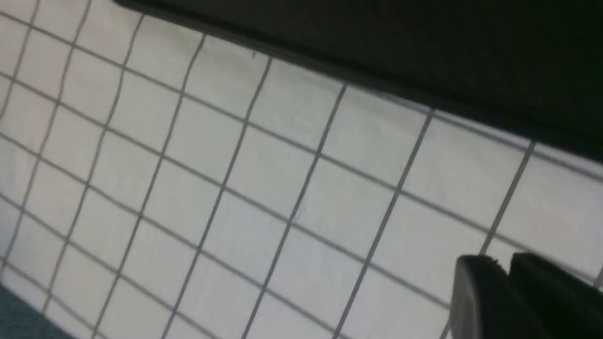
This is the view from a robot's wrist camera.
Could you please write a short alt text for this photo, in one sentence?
Close view of a white surface with a dark grid pattern, with a black shape across the top and a dark object in the lower right corner.
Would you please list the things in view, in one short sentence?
There is a white surface with dark grid lines, a large black shape along the top, a dark object at the lower right, and a bit of dark bluish background at the lower left.
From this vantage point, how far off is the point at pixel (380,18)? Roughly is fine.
Estimated at 0.24 m.
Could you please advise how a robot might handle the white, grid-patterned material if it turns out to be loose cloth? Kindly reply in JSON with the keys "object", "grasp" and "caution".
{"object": "white material with dark grid lines", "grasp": "pinch a free edge gently and lift slowly", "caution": "check that nothing is resting on it before pulling"}
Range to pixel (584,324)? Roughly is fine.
I'd estimate 0.09 m.
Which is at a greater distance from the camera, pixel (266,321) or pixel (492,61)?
Pixel (266,321) lies farther out.
